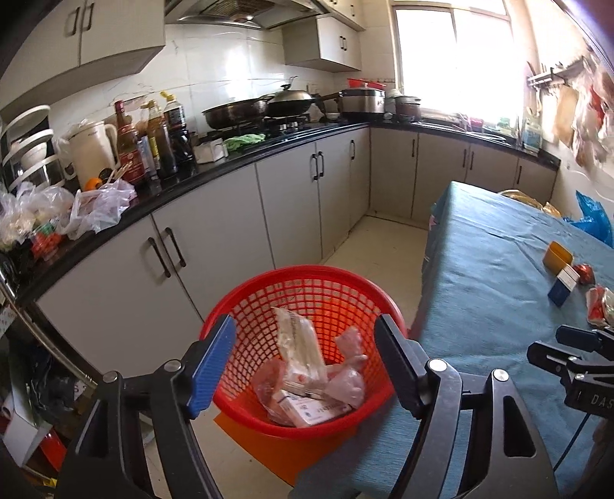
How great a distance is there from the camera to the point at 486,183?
117.7 cm

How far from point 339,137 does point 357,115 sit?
506 millimetres

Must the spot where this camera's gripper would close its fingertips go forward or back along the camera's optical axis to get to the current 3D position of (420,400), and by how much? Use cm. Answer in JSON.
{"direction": "back", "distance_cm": 7.1}

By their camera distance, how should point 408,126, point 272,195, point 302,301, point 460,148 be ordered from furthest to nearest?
1. point 408,126
2. point 460,148
3. point 272,195
4. point 302,301

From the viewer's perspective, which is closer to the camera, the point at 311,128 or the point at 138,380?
the point at 138,380

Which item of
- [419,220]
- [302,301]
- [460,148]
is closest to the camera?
[302,301]

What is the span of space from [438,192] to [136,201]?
1.705 m

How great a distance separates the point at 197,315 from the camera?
0.707m

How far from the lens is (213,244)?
698 millimetres

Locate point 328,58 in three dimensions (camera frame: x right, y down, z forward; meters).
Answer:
(0.163, -1.372, 1.219)

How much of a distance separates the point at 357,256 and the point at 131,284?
125.1 centimetres

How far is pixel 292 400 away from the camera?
20.5 cm

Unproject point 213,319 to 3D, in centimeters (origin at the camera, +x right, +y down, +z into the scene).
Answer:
(-10.1, 7.0, 24.0)

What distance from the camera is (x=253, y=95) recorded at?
120.8 cm

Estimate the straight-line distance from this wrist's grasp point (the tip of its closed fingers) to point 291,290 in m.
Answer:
0.179

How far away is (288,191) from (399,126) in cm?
104.7

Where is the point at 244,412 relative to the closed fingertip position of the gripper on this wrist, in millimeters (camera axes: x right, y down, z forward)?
(-50, 95, 28)

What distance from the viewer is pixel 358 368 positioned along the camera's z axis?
0.262 meters

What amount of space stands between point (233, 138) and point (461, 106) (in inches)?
75.32

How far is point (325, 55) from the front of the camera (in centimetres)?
117.6

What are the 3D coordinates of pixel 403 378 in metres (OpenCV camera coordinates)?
(0.037, 0.046, 0.074)

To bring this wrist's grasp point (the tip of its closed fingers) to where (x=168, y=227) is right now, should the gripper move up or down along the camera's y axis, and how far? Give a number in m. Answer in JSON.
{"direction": "up", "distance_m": 0.108}

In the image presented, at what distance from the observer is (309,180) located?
104.5 cm

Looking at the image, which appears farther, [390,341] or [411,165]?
[411,165]

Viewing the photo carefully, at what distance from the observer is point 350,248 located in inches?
60.36

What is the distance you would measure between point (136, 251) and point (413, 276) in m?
1.321

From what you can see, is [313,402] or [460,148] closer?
[313,402]
